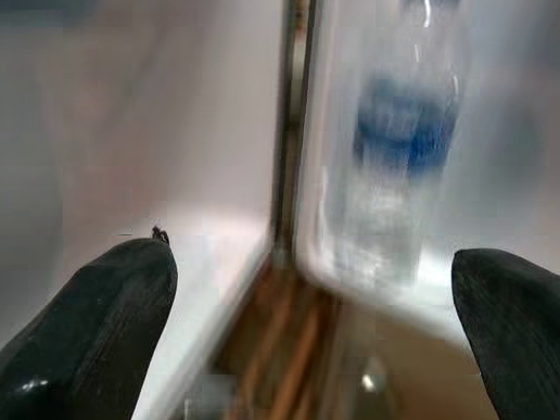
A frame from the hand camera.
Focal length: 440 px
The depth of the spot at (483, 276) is 86 mm.
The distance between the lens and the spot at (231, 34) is 359 mm.
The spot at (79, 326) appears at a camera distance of 62 mm.
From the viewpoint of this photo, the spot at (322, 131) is 346 mm away.
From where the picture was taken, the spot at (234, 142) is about 400 mm away.
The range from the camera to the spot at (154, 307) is 84 mm.
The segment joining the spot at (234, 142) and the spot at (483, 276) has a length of 332 mm.
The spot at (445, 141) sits 268 mm from the camera.
